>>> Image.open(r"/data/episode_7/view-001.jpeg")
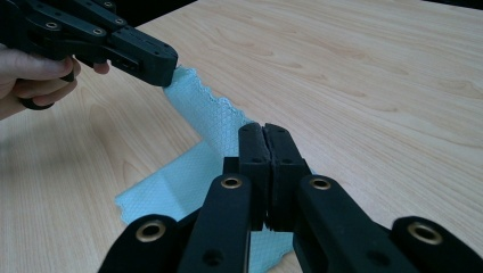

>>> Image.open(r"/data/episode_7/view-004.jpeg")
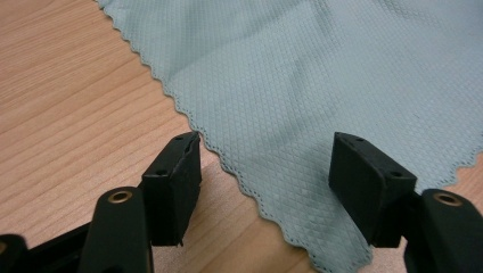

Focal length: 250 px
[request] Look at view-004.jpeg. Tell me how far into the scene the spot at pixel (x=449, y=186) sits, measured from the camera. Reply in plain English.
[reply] That's 0.106 m.
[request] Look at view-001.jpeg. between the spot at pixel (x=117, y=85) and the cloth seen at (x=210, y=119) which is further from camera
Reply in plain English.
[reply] the spot at pixel (x=117, y=85)
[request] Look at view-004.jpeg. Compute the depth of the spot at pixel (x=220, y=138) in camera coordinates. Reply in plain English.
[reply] 0.118 m or so.
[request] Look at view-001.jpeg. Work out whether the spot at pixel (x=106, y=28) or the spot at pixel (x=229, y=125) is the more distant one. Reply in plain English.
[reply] The spot at pixel (x=106, y=28) lies farther out.
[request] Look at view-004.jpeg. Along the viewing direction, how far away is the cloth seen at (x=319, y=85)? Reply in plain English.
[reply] The cloth seen at (x=319, y=85) sits about 0.135 m away.
